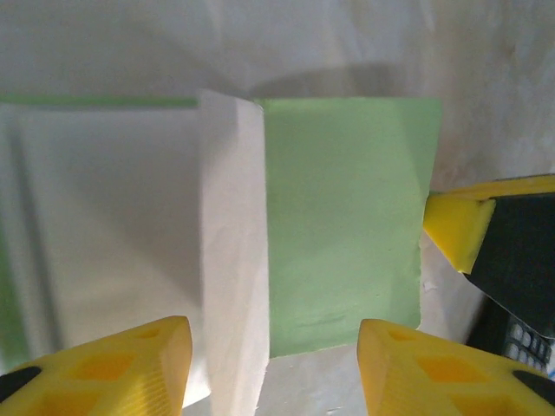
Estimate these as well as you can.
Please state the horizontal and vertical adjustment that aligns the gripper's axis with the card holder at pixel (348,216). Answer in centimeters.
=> right by 3.0 cm, up by 0.9 cm
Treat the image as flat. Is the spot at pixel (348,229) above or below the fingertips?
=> above
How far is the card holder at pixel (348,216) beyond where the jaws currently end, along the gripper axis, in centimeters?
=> 5.5 cm
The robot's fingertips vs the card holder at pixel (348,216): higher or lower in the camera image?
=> lower
